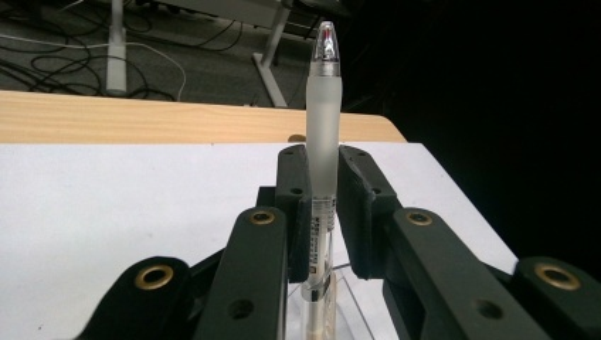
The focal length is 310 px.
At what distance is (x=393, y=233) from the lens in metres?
0.075

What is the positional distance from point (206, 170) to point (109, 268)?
0.133m

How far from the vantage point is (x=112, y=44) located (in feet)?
4.335

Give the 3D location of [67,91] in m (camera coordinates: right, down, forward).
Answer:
(-0.847, -0.285, 1.111)

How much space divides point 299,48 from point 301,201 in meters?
2.186

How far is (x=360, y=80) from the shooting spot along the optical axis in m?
1.209

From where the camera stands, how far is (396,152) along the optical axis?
0.517 m

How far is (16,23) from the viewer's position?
1.227 metres

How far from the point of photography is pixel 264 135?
442 millimetres

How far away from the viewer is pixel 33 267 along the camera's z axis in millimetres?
217

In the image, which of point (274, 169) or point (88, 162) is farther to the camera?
point (274, 169)

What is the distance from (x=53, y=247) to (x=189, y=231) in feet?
0.326

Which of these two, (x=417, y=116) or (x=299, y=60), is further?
(x=299, y=60)

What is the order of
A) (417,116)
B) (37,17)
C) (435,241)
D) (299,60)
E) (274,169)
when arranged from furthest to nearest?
1. (299,60)
2. (37,17)
3. (417,116)
4. (274,169)
5. (435,241)

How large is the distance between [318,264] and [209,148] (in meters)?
0.275

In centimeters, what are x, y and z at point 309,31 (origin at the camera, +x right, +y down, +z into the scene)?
(7.4, -95.2, 211.7)

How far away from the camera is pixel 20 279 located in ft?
0.690

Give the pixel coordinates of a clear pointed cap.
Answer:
[326, 48]
